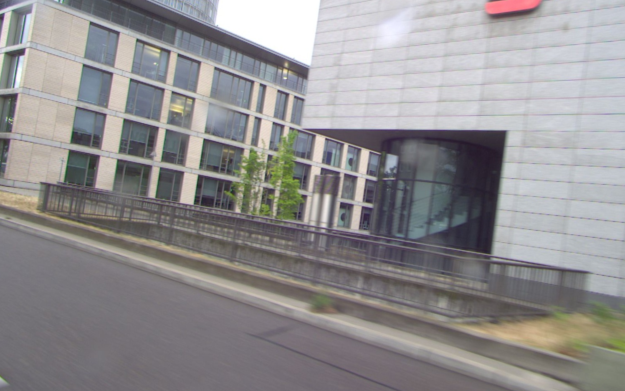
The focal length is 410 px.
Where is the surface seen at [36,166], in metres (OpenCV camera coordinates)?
(-22.80, -2.25, 36.01)

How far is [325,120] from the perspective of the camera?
17.5m

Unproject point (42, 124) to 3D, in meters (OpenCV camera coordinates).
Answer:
(-22.38, -5.63, 36.14)

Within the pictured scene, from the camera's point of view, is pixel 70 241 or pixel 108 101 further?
pixel 108 101

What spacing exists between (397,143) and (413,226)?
11.8 ft

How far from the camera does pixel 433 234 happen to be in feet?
55.5

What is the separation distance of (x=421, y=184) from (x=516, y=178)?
4920 millimetres

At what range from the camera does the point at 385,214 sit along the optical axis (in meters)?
16.9

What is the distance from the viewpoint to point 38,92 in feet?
118

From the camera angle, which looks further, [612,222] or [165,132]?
[165,132]

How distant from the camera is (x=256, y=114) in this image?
153 ft

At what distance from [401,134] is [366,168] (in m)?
40.0

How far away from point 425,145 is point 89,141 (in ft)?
122

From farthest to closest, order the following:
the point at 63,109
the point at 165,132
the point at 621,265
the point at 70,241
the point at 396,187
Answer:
the point at 165,132
the point at 63,109
the point at 396,187
the point at 621,265
the point at 70,241

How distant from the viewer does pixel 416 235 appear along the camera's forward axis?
15.9m

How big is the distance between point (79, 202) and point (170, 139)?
31.4m

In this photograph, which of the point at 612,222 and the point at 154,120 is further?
the point at 154,120

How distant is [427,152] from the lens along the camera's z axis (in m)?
17.5

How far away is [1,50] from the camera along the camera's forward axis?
39.0 m

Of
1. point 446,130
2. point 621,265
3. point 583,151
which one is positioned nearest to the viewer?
point 621,265

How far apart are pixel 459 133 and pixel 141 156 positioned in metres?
41.0

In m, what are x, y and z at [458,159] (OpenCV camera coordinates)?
(5.65, -1.35, 15.58)

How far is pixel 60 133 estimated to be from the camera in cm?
3685
